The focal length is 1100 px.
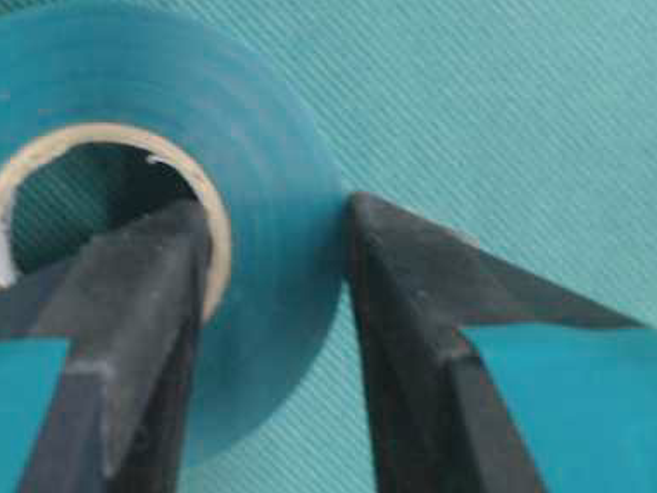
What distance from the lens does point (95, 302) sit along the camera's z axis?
0.119 meters

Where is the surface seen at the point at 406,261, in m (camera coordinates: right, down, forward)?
(0.009, 0.002, 0.134)

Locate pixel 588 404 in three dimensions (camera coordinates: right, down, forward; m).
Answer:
(0.021, 0.013, 0.093)

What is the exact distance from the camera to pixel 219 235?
0.159 m

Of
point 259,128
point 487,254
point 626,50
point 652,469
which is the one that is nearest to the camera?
point 652,469

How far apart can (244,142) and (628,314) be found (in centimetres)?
6.6

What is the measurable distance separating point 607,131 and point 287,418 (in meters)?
0.072

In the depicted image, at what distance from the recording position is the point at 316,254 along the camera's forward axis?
0.532 feet

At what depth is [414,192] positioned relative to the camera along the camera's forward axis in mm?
182

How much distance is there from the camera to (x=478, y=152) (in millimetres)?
183

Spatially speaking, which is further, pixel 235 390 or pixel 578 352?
pixel 235 390

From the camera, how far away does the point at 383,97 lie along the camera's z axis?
0.584ft

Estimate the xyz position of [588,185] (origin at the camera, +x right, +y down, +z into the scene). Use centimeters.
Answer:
(4.3, -1.0, 18.7)

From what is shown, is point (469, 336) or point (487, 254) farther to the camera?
point (487, 254)

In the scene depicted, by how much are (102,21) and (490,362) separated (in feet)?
0.256

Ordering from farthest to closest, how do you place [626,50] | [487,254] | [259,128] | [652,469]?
[626,50], [259,128], [487,254], [652,469]

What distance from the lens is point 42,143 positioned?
15.2 centimetres

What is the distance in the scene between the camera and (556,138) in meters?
0.185

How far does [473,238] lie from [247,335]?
0.045 metres

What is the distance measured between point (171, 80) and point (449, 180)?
53 millimetres

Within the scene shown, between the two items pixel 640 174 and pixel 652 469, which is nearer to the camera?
pixel 652 469

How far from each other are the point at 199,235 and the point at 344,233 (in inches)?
0.89

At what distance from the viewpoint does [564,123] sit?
18.4cm
